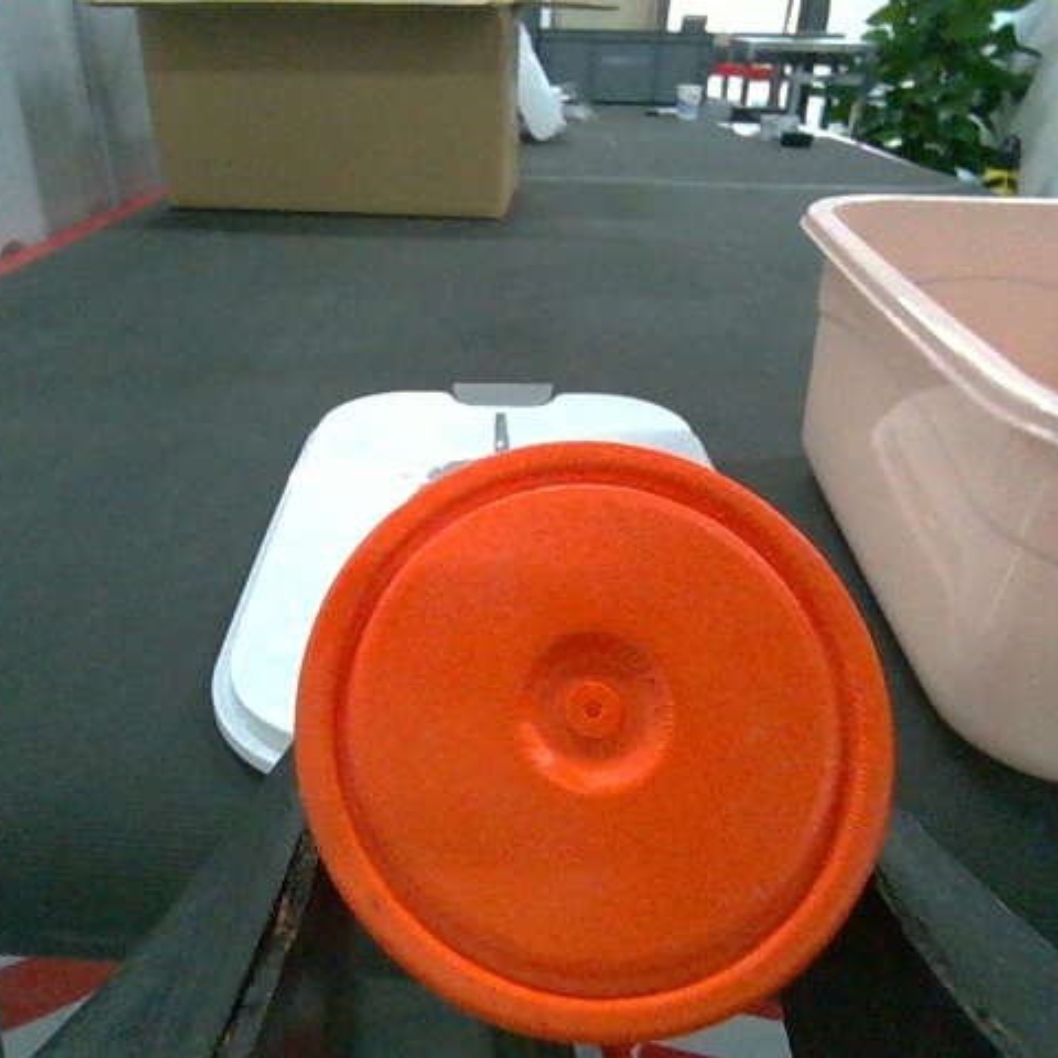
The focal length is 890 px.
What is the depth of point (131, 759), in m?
0.331
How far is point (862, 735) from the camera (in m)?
0.065
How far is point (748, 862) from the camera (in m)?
0.066
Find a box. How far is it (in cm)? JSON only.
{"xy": [986, 413], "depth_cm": 27.0}
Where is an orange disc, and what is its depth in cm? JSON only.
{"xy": [596, 717], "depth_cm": 6.8}
